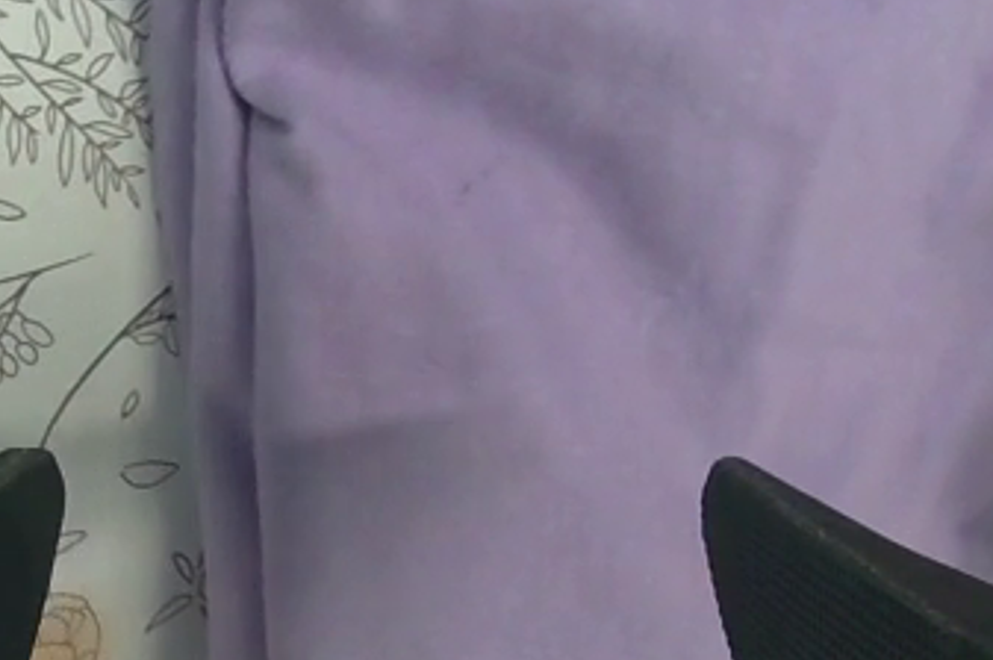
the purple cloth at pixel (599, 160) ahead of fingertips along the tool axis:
0.057 meters
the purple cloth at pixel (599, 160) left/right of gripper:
right
